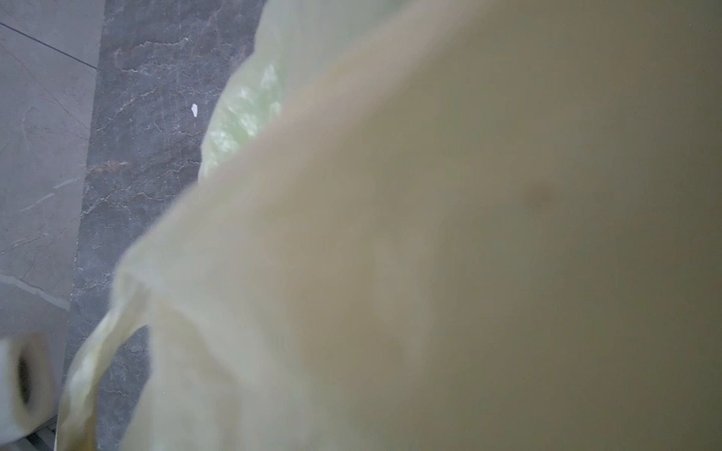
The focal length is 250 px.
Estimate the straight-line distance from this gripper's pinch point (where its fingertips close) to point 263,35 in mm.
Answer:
203

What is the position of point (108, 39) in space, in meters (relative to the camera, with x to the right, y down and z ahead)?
(-0.233, -0.173, 0.249)

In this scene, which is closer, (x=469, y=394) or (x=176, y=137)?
(x=469, y=394)

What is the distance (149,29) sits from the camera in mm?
225

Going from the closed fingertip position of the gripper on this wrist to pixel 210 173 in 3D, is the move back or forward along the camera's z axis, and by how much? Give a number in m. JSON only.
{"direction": "forward", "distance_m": 0.102}

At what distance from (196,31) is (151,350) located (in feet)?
0.824

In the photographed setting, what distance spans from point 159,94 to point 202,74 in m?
0.052

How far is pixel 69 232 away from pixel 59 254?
2.8 centimetres

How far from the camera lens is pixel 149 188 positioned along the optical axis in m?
0.223

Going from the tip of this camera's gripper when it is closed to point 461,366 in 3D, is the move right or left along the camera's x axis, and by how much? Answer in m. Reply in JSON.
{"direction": "right", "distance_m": 0.061}

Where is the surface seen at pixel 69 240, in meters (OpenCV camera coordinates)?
(-0.352, 0.017, 0.322)

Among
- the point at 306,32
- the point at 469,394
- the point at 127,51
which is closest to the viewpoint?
the point at 469,394

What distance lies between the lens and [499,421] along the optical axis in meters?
0.122

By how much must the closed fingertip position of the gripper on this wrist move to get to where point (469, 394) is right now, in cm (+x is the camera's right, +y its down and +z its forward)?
(6.4, 2.9, 3.3)

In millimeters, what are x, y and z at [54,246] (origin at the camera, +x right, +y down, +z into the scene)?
(-360, 24, 312)

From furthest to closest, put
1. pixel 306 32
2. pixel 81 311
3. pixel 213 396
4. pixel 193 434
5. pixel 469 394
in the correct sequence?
pixel 81 311
pixel 213 396
pixel 306 32
pixel 469 394
pixel 193 434

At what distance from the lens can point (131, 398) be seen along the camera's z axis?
0.748 ft

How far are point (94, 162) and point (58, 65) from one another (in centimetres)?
14.1

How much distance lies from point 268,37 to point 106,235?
0.232m

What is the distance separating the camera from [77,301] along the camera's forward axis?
0.264m

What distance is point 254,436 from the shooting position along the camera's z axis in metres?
0.169

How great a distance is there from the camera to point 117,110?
24.1 cm

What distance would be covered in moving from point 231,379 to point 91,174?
9.61 inches

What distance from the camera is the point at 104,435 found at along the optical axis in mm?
240

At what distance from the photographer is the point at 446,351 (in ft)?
0.434

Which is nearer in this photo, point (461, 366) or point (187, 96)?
point (461, 366)

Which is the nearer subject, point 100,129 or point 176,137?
point 176,137
